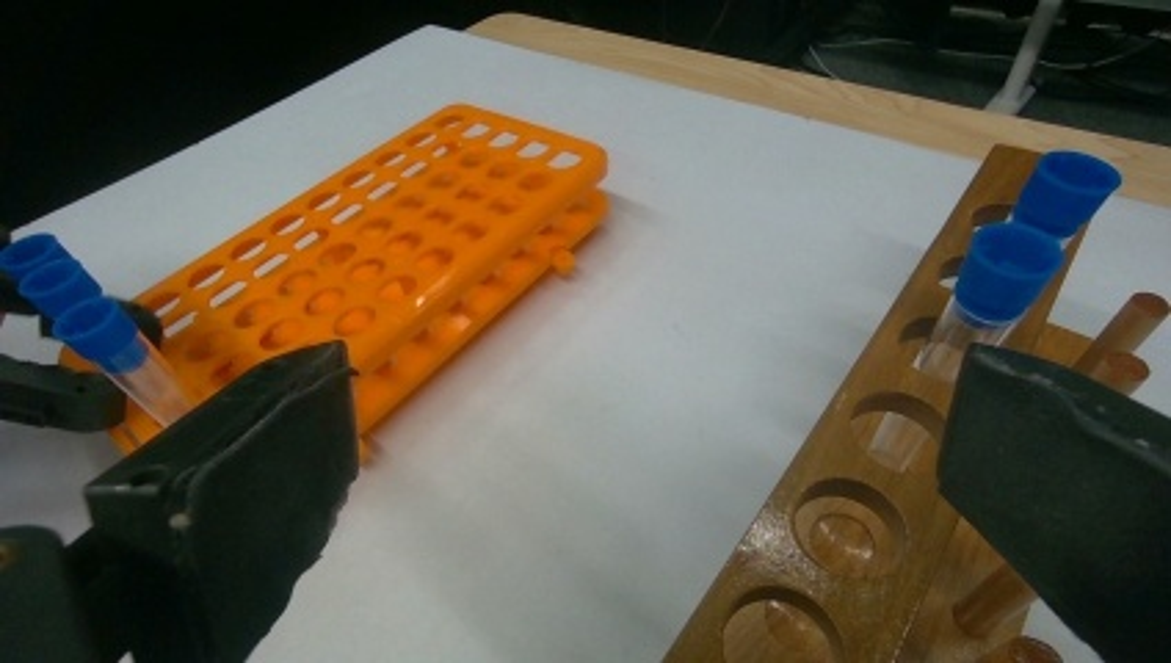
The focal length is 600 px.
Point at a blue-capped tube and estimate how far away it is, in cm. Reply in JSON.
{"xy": [95, 327], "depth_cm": 16.5}
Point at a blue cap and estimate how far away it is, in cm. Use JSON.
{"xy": [1014, 255], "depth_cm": 12.3}
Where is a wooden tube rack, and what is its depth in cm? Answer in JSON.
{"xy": [860, 559], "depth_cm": 12.7}
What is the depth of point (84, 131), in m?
0.724
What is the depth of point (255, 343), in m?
0.244
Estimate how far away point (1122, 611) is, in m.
0.062
